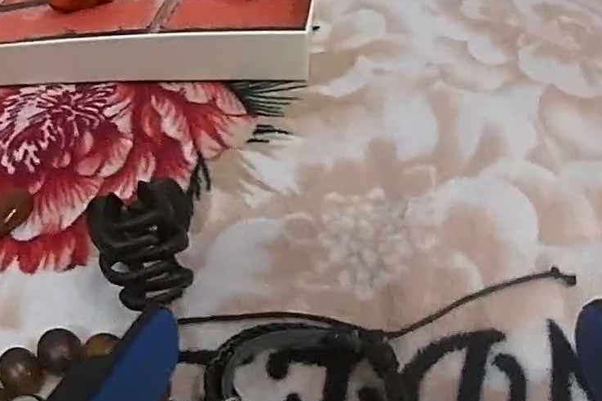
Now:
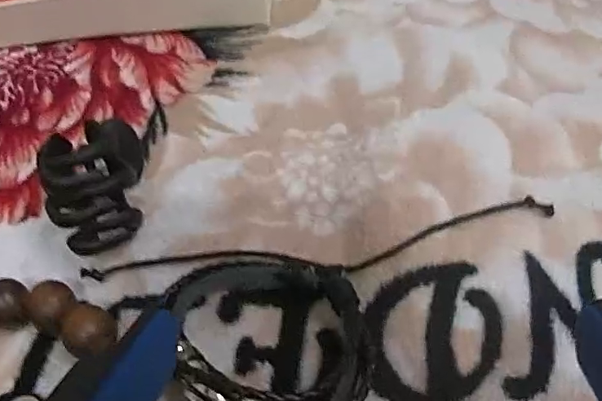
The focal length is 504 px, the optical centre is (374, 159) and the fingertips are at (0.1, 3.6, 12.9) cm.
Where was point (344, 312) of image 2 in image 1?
[385, 374]
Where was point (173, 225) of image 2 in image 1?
[220, 283]
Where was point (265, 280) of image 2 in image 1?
[310, 341]
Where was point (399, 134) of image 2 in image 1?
[434, 203]
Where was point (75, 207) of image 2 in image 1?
[128, 266]
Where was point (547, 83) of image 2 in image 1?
[573, 151]
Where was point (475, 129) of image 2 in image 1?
[506, 199]
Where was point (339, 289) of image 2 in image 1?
[381, 353]
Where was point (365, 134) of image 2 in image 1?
[402, 201]
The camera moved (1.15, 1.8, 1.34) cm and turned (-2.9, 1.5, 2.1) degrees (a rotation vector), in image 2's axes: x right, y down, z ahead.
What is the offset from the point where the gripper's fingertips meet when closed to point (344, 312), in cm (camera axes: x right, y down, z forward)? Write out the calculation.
Same point in image 1: (385, 374)
Lens distortion: too large to triangulate
Depth by eye ≈ 15.4 cm
Right of the camera ≈ -0.9 cm
Down from the camera ≈ 4.9 cm
Offset = (right, down, depth) − fingertips = (-0.9, 4.9, 15.4) − (0.1, 3.6, 12.9) = (-1.0, 1.3, 2.5) cm
Is that point where the fingertips would close? no
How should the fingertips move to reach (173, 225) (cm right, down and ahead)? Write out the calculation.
Same point in image 1: (220, 283)
Lens distortion: too large to triangulate
Depth by eye ≈ 18.3 cm
Right of the camera ≈ -7.8 cm
Down from the camera ≈ 2.6 cm
Offset = (right, down, depth) − fingertips = (-7.8, 2.6, 18.3) − (0.1, 3.6, 12.9) = (-7.9, -1.0, 5.4) cm
Is that point where the fingertips would close? no
